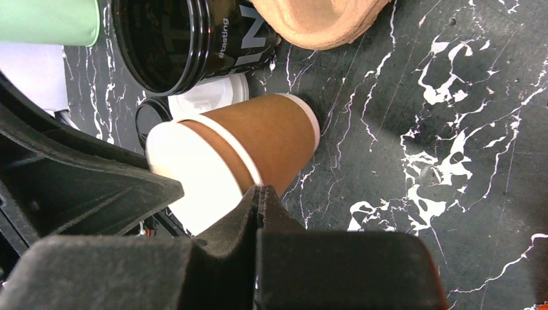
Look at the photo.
For the point at column 208, row 200 versus the point at column 250, row 81, closer to the camera is the point at column 208, row 200.
From the lens, the point at column 505, row 234 is about 18.4 cm away.
From the look of it, the point at column 298, row 161 is 19.3 cm from the camera.
The camera's distance to the point at column 275, row 120 comes out to 18.4 cm.
The camera depth at the point at column 432, row 245 is 21.4 cm.
The camera depth at the point at column 472, row 231 is 19.5 cm.
The point at column 472, row 231 and the point at column 250, row 81 are 22.0 cm apart.
